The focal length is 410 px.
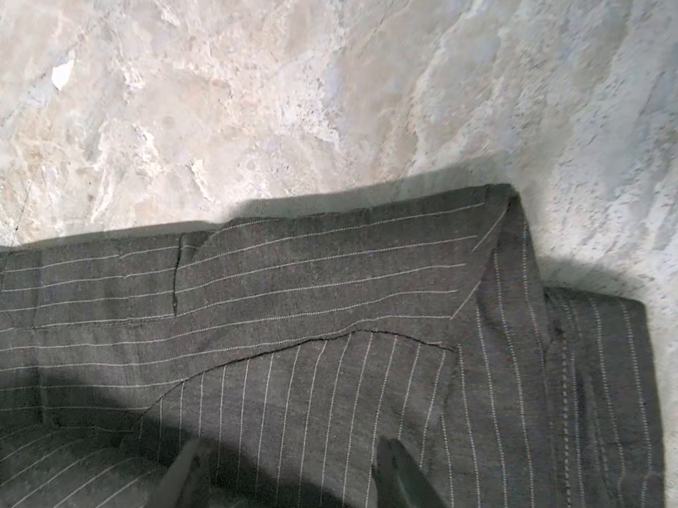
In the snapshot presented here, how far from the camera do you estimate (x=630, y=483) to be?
0.191 m

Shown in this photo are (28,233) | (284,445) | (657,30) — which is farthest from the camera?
(28,233)

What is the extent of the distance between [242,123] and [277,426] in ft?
0.524

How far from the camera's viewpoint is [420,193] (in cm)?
21.1

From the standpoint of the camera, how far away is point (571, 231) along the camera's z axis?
0.657 feet

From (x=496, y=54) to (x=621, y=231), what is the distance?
0.093 meters

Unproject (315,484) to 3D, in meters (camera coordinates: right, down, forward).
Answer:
(-0.014, 0.112, 0.222)

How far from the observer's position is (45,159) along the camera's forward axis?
0.822 ft

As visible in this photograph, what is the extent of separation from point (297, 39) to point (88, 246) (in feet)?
0.574

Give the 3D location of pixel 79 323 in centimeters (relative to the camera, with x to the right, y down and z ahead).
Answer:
(-16.5, 4.1, 24.4)

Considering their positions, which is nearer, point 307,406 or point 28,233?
point 307,406

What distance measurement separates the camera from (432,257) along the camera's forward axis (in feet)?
0.647

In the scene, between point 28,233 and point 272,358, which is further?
point 28,233

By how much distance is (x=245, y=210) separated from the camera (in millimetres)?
228

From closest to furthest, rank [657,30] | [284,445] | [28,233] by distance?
[657,30] < [284,445] < [28,233]

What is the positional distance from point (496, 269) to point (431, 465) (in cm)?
9.6

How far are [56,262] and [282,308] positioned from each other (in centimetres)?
15.7

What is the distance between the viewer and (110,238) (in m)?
0.246

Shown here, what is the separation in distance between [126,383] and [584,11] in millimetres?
301

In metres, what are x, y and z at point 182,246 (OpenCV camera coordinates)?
(-0.090, -0.004, 0.225)

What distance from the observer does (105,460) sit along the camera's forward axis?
0.214 metres

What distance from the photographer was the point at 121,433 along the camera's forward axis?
0.243 meters

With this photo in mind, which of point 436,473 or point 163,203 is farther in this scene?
point 163,203
